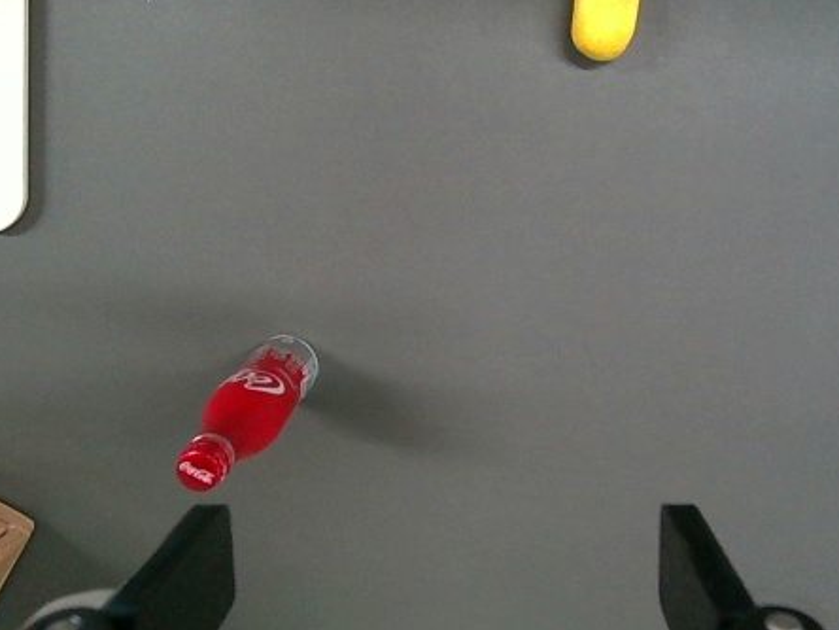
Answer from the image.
Q: Looking at this photo, what's the depth of the bottle @ 250,409? Use a full sentence.
A: Looking through the camera, the bottle @ 250,409 is about 47.6 cm away.
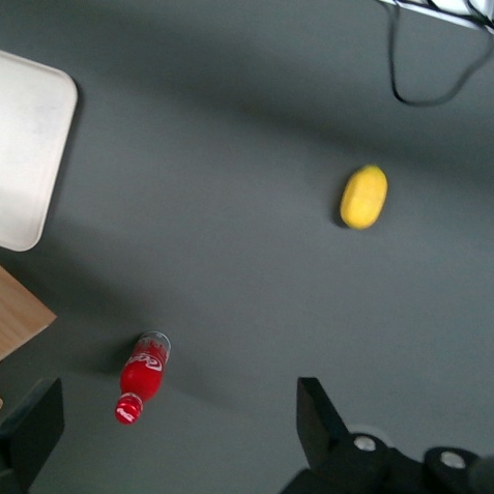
Q: Looking at this photo, what's the depth of the bottle @ 144,368? Use a full sentence.
A: Looking through the camera, the bottle @ 144,368 is about 50.8 cm away.
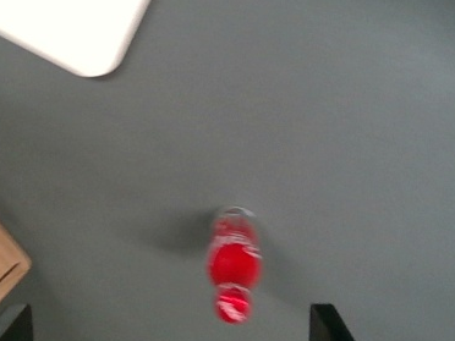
Q: Looking at this photo, what's the depth of the bottle @ 234,252? Use a full sentence.
A: Looking through the camera, the bottle @ 234,252 is about 46.1 cm away.
